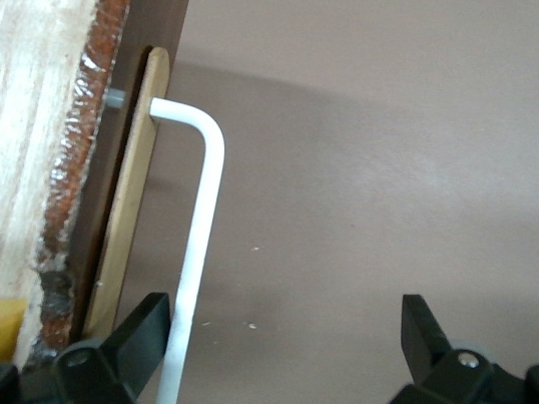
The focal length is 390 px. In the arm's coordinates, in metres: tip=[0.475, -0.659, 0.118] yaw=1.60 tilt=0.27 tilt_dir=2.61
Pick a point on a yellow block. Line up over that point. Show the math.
Yellow block: at (4, 311)
Where the gripper would land: (273, 276)
Gap right in the image ≈ -0.106 m
Gap up in the image ≈ 0.008 m, after correcting for the viewing angle (in raw pixels, the point is below the landing spot)
Image right, in the arm's axes = (cos(yaw), sin(yaw)) = (cos(1.60), sin(1.60)) = (-0.029, 1.000)
Image up, in the arm's axes = (-sin(yaw), cos(yaw)) = (-1.000, -0.029)
Move = gap right * image right + gap up * image up = -0.106 * (-0.029, 1.000) + 0.008 * (-1.000, -0.029) = (-0.005, -0.106) m
Goal = tip + move = (0.475, -0.659) + (-0.005, -0.106) = (0.470, -0.765) m
Distance to move = sqrt((-0.005)^2 + (-0.106)^2) = 0.106 m
Lined up before moving (within 0.02 m)? 0.106 >= 0.02, so no
